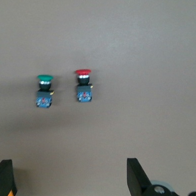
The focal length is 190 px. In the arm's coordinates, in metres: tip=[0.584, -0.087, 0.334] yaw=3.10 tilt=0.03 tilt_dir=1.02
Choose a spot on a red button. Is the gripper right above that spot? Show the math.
Red button: at (83, 86)
Going straight down, the gripper lands at: (79, 97)
Gap right in the picture ≈ 0.011 m
Gap up in the picture ≈ 0.027 m
Picture right, in the arm's axes = (cos(yaw), sin(yaw)) = (cos(3.10), sin(3.10)) = (-0.999, 0.042)
Picture up, in the arm's axes = (-sin(yaw), cos(yaw)) = (-0.042, -0.999)
Move = gap right · picture right + gap up · picture up = 0.011 · (-0.999, 0.042) + 0.027 · (-0.042, -0.999) = (-0.012, -0.027) m
New position = tip + move = (0.584, -0.087) + (-0.012, -0.027) = (0.572, -0.114) m
Length of the move = √((-0.012)² + (-0.027)²) = 0.030 m
Lined up (within 0.02 m)? 0.030 ≥ 0.02, so no
